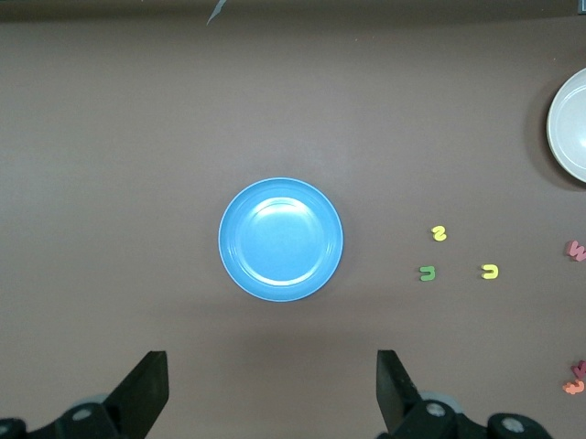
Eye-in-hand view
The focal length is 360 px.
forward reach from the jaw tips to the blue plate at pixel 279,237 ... 41.8 cm
